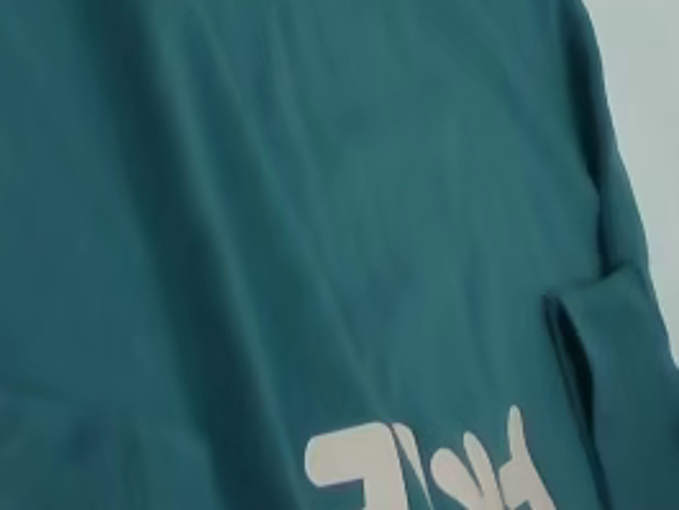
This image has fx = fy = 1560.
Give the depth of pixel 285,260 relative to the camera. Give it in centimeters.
Roughly 38.4 centimeters.
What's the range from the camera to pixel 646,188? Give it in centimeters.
70.2 centimeters, roughly.
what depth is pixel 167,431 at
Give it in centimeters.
About 32.3 centimeters from the camera.
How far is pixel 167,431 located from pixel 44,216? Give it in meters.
Approximately 0.051 meters.
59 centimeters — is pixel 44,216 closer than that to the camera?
yes
